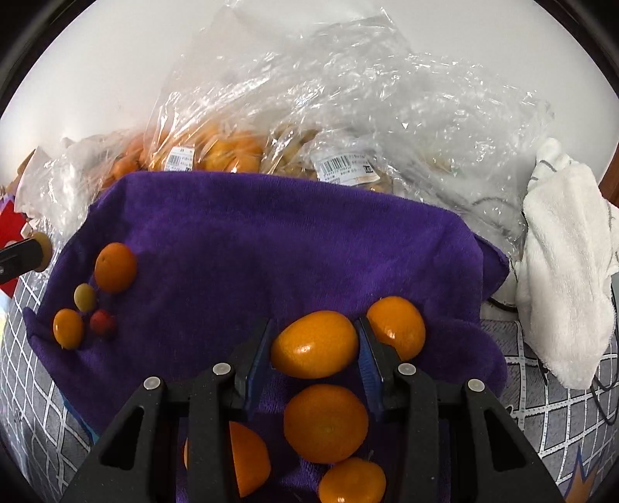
(1) Judging by the image, how wide do you think the mandarin is?
Solution: approx. 0.041 m
(2) which is nearer, the purple cloth or the mandarin
Solution: the mandarin
(3) Between the purple cloth seen at (271,240) and the mandarin seen at (313,344), how far is it?
Solution: approx. 0.096 m
